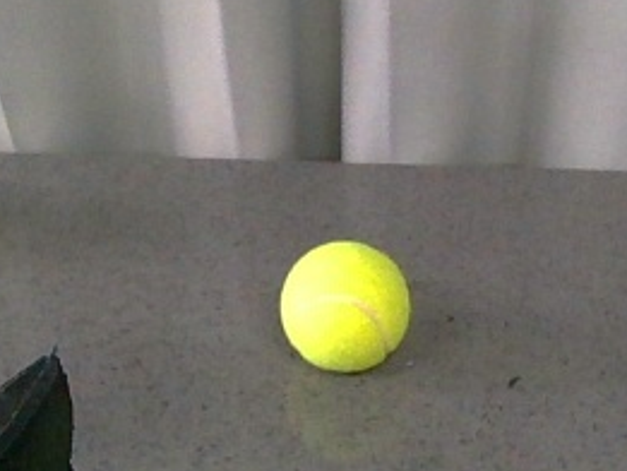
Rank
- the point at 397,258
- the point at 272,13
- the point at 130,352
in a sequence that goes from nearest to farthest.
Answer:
the point at 130,352
the point at 397,258
the point at 272,13

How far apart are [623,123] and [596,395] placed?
26.6cm

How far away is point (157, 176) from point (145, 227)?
0.225 feet

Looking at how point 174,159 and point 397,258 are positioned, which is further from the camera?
point 174,159

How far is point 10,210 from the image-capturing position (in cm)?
65.7

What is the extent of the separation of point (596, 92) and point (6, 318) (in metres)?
0.426

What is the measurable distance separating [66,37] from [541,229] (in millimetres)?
360

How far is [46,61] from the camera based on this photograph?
27.09 inches

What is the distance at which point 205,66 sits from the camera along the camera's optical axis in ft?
2.209

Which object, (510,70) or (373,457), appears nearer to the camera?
(373,457)

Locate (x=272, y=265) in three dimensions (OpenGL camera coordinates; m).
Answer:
(-0.025, -0.018, -0.595)

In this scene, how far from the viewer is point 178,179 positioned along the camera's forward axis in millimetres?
690

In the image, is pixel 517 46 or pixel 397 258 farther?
pixel 517 46

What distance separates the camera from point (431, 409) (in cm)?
48.7

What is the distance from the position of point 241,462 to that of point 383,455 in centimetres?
6.7

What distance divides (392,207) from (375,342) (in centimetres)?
18.4

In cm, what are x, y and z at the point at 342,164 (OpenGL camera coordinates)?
(2.2, 5.3, -70.9)

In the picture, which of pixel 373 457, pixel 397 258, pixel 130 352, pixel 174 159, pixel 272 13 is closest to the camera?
pixel 373 457

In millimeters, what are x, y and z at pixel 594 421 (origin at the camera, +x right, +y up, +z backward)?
(141, -93, -477)

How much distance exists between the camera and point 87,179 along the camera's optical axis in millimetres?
691

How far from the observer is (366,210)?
0.653m

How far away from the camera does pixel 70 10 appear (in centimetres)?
67.7

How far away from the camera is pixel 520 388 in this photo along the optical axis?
500mm
